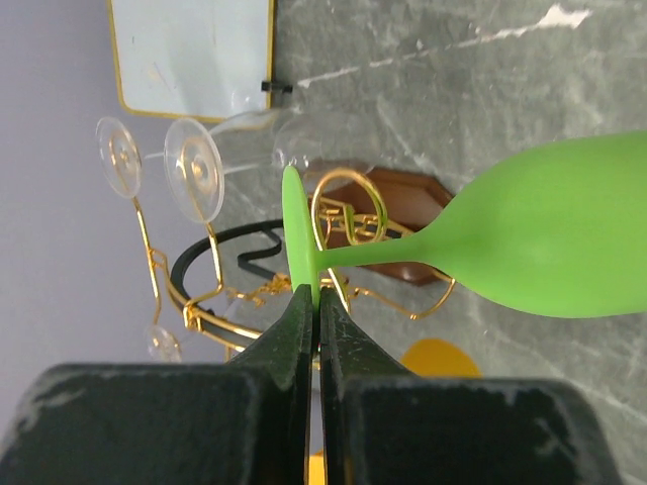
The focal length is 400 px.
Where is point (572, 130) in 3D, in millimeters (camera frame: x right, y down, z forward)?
(225, -103, 352)

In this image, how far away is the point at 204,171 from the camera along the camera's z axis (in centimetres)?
25.8

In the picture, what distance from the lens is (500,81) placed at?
37.5 cm

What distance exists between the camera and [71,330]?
585 mm

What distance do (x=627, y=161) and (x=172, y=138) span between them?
0.25 m

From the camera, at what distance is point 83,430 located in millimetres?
33

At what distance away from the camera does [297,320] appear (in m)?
0.11

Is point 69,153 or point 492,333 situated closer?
point 492,333

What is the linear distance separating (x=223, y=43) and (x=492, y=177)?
1.499ft

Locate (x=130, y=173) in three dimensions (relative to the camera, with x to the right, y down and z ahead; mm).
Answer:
(-165, -62, 339)

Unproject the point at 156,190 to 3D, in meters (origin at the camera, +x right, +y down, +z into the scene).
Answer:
(-0.283, -0.093, 0.672)

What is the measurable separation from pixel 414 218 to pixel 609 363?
9.62 inches

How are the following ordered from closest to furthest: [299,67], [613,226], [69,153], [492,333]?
[613,226] < [492,333] < [299,67] < [69,153]

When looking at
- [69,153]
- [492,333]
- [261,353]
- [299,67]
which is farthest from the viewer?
[69,153]

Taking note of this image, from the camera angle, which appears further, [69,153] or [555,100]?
[69,153]

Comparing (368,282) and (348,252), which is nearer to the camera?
(348,252)

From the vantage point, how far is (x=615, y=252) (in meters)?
0.14

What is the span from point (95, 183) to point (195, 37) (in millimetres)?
267

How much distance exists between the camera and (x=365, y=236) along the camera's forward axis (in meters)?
0.49

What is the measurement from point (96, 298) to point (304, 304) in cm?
60.1

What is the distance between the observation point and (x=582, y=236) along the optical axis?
5.55 inches

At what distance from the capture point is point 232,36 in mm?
500

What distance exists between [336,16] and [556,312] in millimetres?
429
